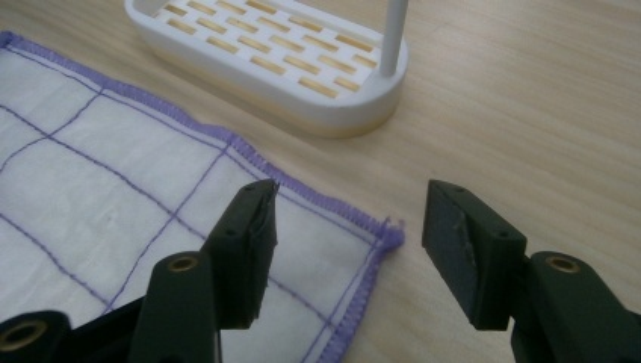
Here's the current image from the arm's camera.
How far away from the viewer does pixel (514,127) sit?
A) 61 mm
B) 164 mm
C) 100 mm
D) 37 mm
B

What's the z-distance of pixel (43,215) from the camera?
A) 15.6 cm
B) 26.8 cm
A

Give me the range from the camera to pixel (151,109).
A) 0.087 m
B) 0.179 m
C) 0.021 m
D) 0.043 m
B

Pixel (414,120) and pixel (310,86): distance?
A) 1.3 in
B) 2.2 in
B

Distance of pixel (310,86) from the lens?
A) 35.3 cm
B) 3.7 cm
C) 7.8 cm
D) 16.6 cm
D

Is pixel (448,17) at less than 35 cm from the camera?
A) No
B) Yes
B

